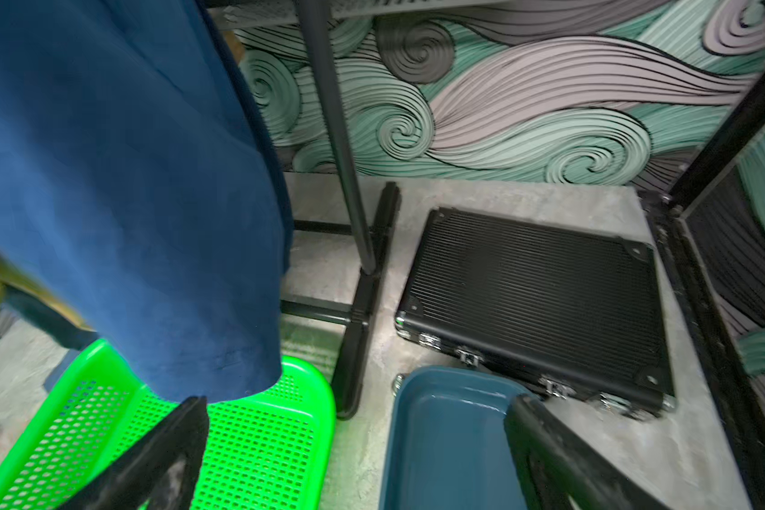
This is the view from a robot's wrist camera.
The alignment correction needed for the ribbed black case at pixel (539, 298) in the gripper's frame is 235 mm to the right and 147 mm down.
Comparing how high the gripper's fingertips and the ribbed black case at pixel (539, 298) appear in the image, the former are lower.
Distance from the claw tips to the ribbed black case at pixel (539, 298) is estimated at 374 mm.
